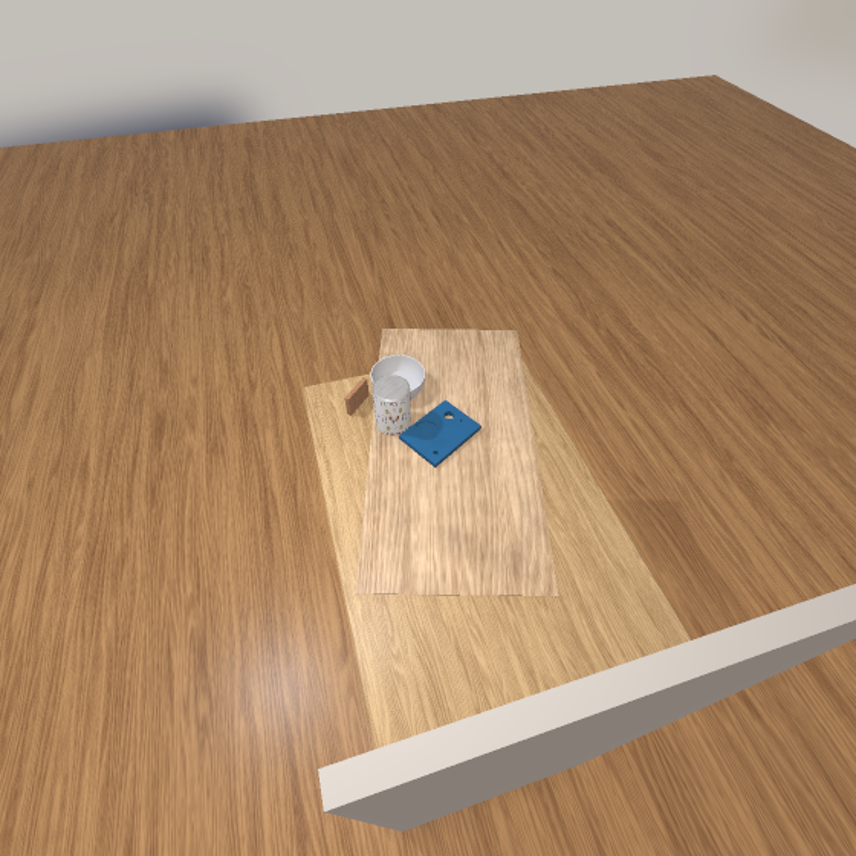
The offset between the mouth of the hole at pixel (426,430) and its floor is 0.4 centimetres.
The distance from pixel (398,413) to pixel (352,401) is 12.3 centimetres.
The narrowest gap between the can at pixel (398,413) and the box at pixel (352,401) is 5.2 centimetres.
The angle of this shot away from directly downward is 39 degrees.
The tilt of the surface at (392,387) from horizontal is 0 degrees.
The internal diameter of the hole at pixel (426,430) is 5.2 centimetres.
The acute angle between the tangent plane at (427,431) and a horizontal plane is 2 degrees.
